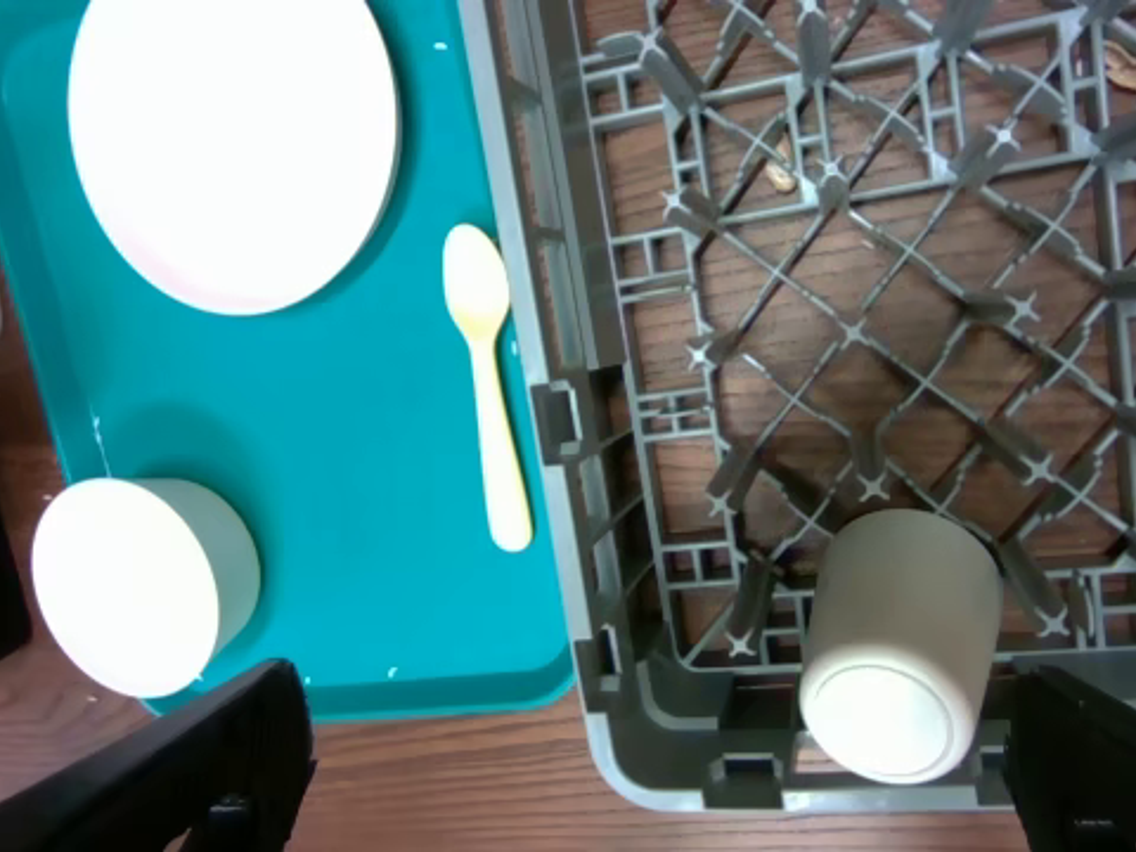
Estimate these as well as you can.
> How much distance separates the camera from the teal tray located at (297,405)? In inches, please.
16.2 inches
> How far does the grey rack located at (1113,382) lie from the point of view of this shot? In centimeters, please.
30.9 centimeters
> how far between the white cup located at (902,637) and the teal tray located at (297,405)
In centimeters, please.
32.7 centimeters
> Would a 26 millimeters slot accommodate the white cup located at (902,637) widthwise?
No
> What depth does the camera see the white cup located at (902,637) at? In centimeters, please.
24.8 centimeters
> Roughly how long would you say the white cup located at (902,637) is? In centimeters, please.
10.1 centimeters
